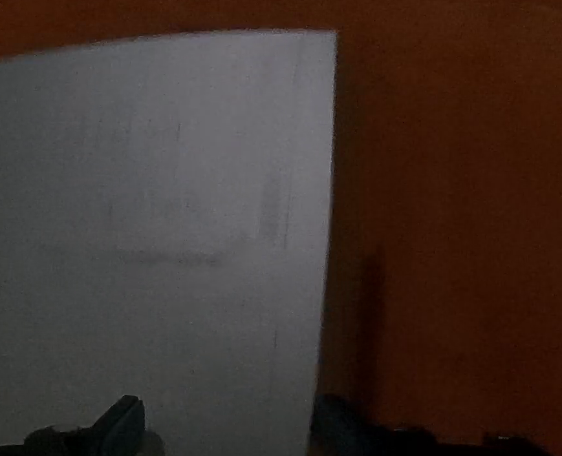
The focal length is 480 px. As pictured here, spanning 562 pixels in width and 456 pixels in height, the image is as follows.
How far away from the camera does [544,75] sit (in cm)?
40.2

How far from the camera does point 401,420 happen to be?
29.4 cm

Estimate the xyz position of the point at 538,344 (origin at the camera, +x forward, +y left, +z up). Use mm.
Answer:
(304, -187, -77)

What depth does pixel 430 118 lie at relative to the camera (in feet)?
1.281

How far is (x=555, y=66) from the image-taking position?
0.407 meters

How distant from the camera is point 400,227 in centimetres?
35.1

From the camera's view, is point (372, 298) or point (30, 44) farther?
point (30, 44)

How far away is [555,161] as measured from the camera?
363 mm

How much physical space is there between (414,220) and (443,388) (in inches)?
4.89

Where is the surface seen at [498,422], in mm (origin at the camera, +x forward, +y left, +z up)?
(286, -151, -126)

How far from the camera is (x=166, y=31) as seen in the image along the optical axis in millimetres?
478

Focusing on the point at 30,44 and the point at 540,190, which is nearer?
the point at 540,190

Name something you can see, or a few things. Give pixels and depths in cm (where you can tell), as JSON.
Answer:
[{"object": "orange tabletop", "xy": [521, 244], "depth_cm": 33.6}, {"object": "large white flat sheet", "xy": [76, 244]}]

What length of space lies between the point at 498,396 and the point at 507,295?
0.073m

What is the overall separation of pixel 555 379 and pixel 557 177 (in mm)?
165

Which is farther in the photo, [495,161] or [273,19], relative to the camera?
[273,19]

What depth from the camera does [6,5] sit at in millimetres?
563

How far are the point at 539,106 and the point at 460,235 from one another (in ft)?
0.538
